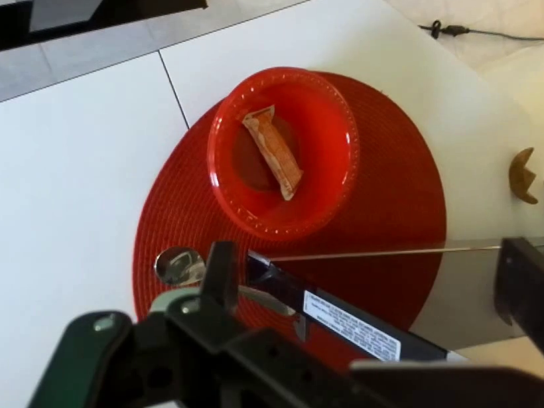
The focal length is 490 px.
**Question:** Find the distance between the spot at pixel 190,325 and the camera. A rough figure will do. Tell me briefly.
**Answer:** It's roughly 11 cm from the lens.

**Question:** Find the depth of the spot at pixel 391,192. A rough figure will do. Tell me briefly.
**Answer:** The depth is 53 cm.

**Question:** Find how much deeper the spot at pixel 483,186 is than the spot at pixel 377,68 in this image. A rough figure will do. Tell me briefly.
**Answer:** By about 10 cm.

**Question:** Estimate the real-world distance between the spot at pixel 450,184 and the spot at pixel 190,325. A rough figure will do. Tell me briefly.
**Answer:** Estimated: 53 cm.

